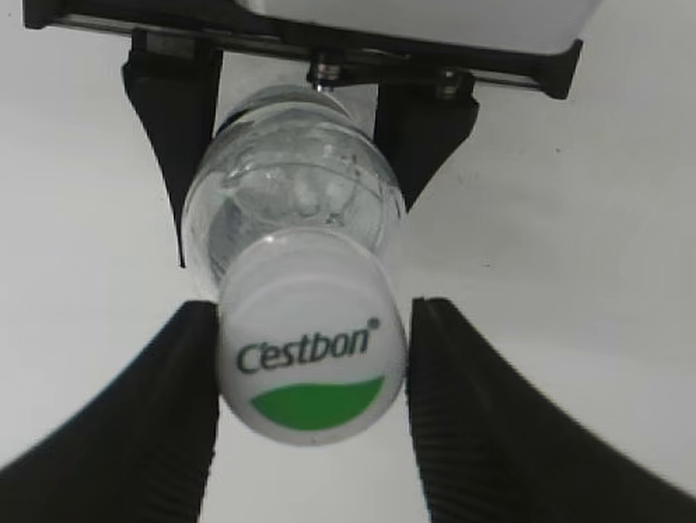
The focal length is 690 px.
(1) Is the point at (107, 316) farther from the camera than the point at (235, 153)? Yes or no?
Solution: yes
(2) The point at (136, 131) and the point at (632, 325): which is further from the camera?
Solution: the point at (632, 325)
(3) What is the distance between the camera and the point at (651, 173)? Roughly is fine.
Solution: 29 cm
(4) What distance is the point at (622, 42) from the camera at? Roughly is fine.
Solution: 27 cm
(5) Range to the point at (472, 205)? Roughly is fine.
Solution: 29 cm
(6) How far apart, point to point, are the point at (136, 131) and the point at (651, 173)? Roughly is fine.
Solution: 21 cm
